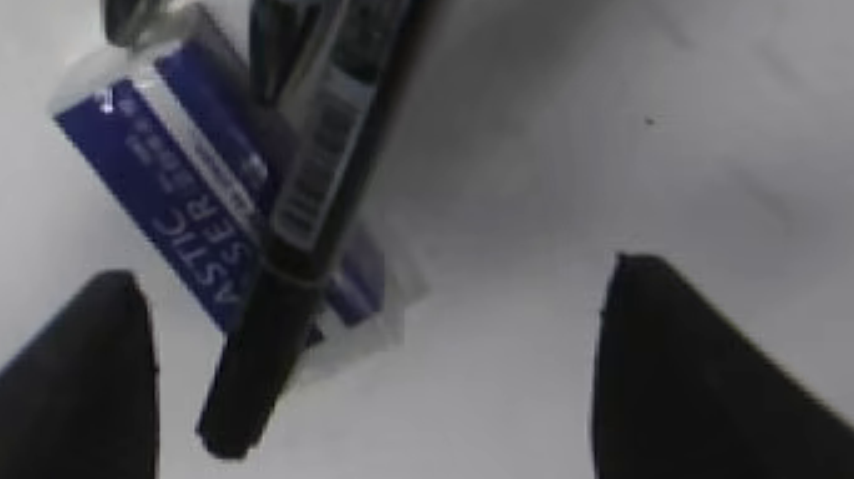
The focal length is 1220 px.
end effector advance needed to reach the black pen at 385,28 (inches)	1.0
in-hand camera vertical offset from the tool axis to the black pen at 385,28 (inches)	up: 1.0
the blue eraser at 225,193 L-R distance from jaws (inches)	left: 0.7
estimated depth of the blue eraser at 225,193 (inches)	5.8
